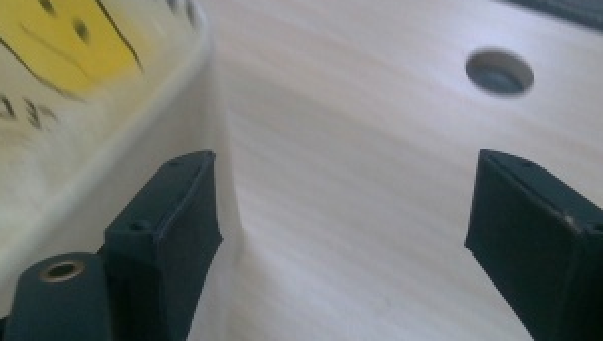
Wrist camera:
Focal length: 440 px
From this vantage point, how far off is the spot at pixel (368,105)? Tell me briefly.
It's about 12.0 inches away.
What's the front-to-back distance from the spot at pixel (450,204) to the spot at pixel (251,111), relative to the camera? Tell me briefly.
by 1.7 inches
Report the depth value at the spot at pixel (323,275). Tell me briefly.
It's about 9.5 inches away.
